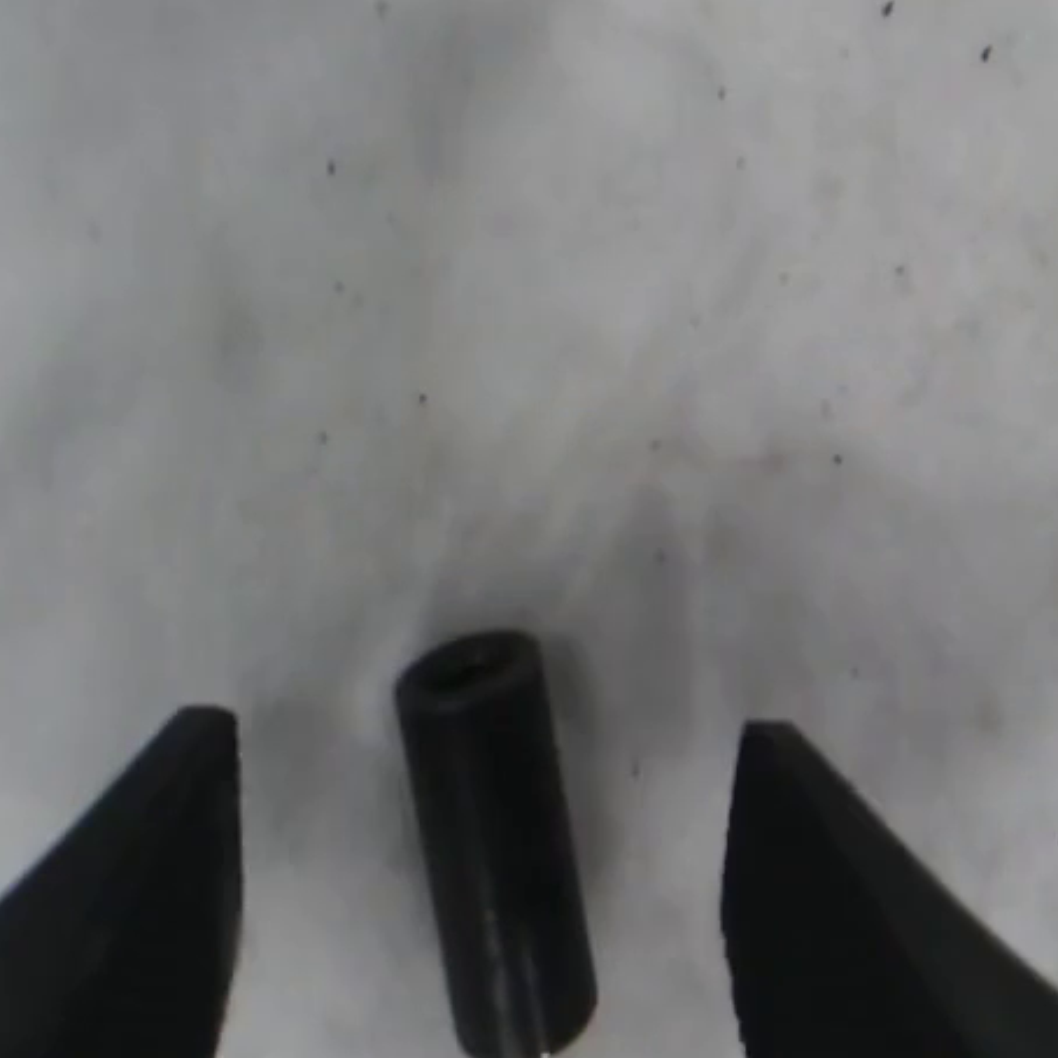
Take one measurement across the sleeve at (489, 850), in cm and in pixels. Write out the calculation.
Physical span: about 1.9 cm
Edges: (425, 862), (572, 837)
Apparent span = sqrt((572 - 425)^2 + (862 - 837)^2) = 149 px
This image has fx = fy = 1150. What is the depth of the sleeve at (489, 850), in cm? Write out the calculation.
Depth = focal length * physical span / apparent span = 1150 * 1.9 / 149 = 14.7 cm
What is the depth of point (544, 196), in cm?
15.7
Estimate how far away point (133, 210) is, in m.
0.15
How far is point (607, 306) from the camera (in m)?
0.16
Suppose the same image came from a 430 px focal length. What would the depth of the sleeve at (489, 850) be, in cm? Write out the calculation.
Depth = focal length * physical span / apparent span = 430 * 1.9 / 149 = 5.5 cm
